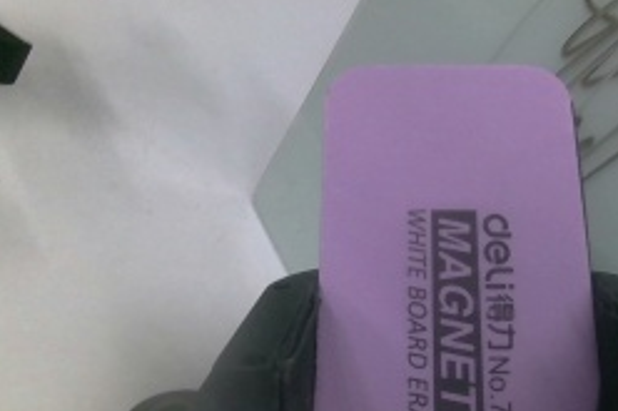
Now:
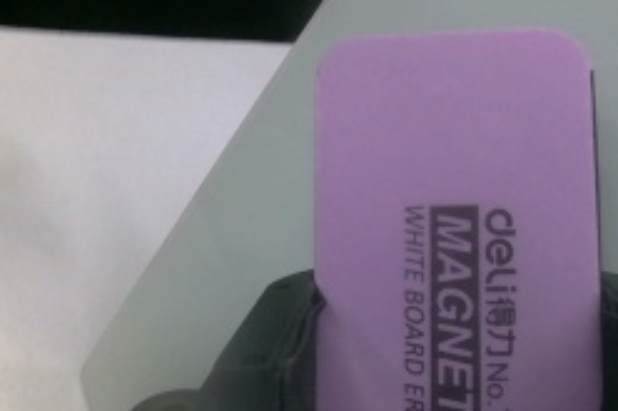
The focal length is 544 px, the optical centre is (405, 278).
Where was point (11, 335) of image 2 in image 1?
[189, 169]
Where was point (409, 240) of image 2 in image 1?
moved
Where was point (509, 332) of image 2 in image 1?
moved
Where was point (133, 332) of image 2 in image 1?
[308, 139]
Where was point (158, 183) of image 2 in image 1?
[288, 60]
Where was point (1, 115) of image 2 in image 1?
[147, 6]
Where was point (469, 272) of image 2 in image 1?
moved
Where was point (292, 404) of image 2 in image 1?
on the gripper
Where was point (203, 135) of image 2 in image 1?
[320, 25]
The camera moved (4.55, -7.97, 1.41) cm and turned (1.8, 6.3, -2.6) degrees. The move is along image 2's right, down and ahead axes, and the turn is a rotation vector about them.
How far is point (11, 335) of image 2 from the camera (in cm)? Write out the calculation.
Same point in image 1: (189, 169)
Lens distortion: small
Corrected for the turn = (189, 169) rotated by (-1.8, -6.3, 2.6) degrees = (123, 170)
Disparity in y = 170 - 335 = -165 px
Pixels from centre = 170 - 278 = -108 px
Depth = (focal length * move down - pixels from centre * move ahead) / disparity = (544 * (-7.97) - (-108) * 1.41) / (-165) = (-4335.68 - (-152.28)) / (-165) = -4183.4 / (-165) = 25.4 cm
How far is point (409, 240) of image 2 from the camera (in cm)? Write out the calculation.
Same point in image 1: it moved, so can't triangulate
Depth ~ 9.0 cm
